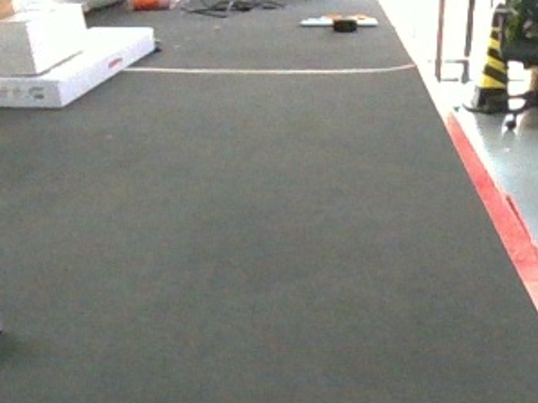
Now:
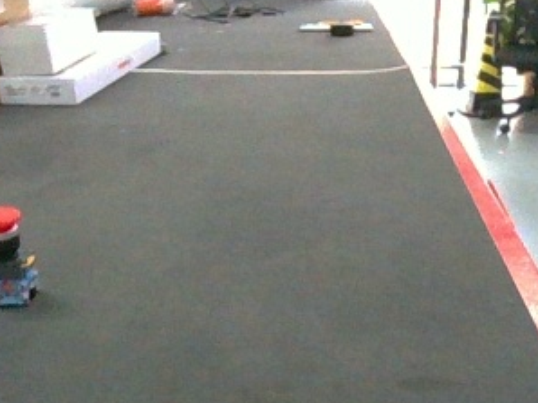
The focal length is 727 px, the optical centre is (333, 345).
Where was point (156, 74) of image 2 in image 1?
[148, 74]
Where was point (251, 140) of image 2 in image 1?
[248, 148]
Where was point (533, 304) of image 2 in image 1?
out of view
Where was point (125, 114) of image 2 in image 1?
[113, 118]
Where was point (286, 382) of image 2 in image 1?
out of view
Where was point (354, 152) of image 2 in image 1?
[359, 162]
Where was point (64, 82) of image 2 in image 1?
[48, 83]
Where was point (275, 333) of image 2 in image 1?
[269, 387]
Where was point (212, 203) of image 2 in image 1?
[202, 222]
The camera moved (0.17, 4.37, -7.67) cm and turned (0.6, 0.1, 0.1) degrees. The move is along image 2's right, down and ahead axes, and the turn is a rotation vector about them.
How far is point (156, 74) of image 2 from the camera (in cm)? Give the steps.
Same point in image 1: (148, 74)
Lens distortion: small
With the camera's turn undone = (148, 74) rotated by (-0.6, -0.1, -0.1) degrees = (147, 83)
Parallax in x = 147 - 156 = -9 px, too small to triangulate
Depth by eye ≈ 148.1 cm
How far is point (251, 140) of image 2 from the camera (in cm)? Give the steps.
Same point in image 1: (248, 148)
Lens distortion: small
With the camera's turn undone = (248, 148) rotated by (-0.6, -0.1, -0.1) degrees = (247, 156)
Parallax in y = 156 - 140 = 16 px
Pixels from centre = 156 - 345 = -189 px
Depth = (focal length × move down - pixels from centre × move ahead) / parallax = (727 × 4.37 - (-189) × (-7.67)) / 16 = (3176.99 - 1449.63) / 16 = 1727.36 / 16 = 108.0 cm
